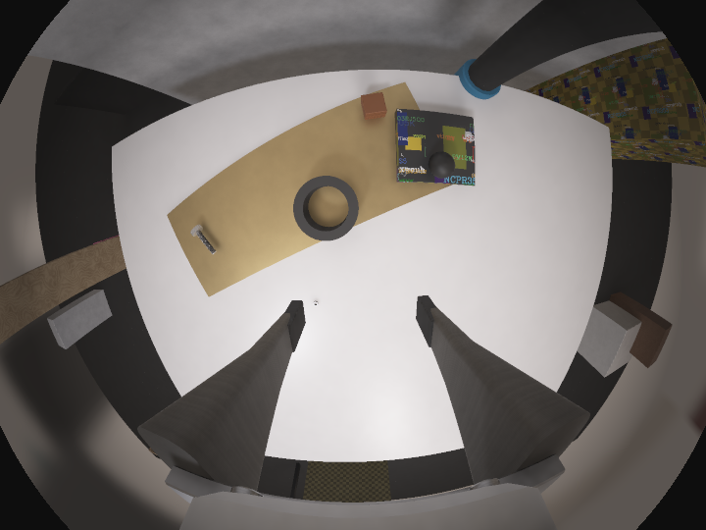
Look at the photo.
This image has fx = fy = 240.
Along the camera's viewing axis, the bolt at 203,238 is forty-three centimetres out.
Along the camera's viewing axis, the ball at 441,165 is thirty-four centimetres out.
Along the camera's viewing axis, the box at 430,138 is thirty-seven centimetres out.
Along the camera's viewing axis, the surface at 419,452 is seventy centimetres out.
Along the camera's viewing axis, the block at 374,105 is thirty-four centimetres out.
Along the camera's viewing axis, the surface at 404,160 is thirty-eight centimetres out.
